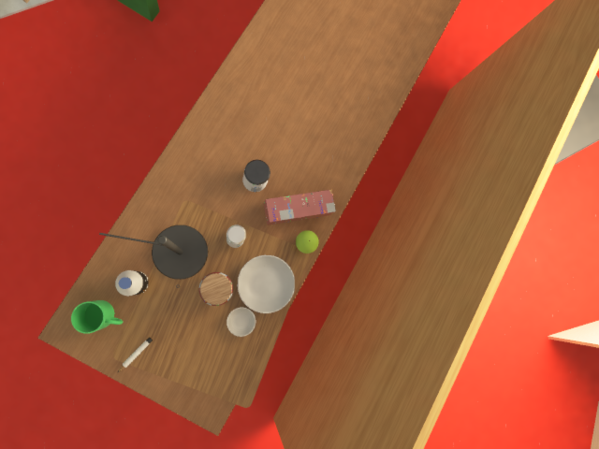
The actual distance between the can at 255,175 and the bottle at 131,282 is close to forty-four centimetres.
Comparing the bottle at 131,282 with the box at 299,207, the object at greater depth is the box.
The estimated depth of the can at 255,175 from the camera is one hundred twenty-five centimetres.
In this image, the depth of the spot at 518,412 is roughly two hundred six centimetres.
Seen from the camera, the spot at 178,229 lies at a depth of one hundred twenty-nine centimetres.
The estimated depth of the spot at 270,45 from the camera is one hundred forty-three centimetres.
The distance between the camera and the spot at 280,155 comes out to one hundred thirty-nine centimetres.
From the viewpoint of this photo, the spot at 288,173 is one hundred thirty-eight centimetres away.
